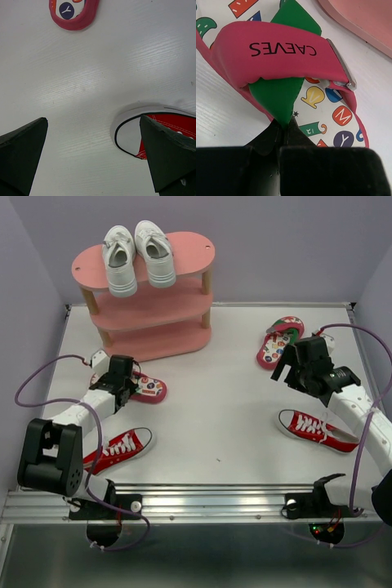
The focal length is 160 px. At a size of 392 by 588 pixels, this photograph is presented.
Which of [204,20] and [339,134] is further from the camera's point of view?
[339,134]

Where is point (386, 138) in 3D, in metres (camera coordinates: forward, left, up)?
(0.247, -0.144, -0.062)

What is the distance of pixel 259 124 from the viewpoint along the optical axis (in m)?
0.19

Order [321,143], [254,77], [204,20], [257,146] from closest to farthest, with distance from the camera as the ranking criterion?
[257,146] < [254,77] < [204,20] < [321,143]

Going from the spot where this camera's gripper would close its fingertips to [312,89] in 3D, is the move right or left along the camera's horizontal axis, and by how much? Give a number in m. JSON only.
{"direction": "right", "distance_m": 0.027}

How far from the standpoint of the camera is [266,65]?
0.10m

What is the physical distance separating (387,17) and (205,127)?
0.25 meters

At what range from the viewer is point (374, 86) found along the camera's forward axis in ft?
0.75

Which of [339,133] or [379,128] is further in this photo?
[379,128]

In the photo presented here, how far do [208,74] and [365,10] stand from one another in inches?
7.43

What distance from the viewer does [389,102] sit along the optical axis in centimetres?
24.0

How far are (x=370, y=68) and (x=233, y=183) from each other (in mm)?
235

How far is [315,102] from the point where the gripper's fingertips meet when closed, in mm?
39

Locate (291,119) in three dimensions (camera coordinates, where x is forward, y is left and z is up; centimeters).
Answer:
(12.5, 0.2, -1.7)

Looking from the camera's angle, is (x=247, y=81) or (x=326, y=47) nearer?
(x=247, y=81)

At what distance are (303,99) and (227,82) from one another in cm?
8.4

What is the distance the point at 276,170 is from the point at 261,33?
8.5 centimetres

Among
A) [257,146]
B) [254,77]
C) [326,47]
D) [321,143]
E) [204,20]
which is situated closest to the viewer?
[257,146]

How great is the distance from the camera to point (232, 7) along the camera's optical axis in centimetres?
15.7

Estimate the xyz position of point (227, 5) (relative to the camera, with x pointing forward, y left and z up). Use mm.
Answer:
(155, 65, 90)

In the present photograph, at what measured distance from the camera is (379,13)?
18.7cm

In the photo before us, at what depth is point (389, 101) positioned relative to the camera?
0.786ft

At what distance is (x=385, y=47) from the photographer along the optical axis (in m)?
0.20

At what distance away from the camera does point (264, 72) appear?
0.10 meters

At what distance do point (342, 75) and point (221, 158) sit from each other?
0.11m

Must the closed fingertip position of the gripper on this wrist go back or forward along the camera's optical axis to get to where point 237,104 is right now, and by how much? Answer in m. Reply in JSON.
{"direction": "forward", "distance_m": 0.032}

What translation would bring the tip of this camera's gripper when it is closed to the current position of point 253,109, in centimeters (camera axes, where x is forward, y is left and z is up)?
(3.8, 4.0, 0.5)
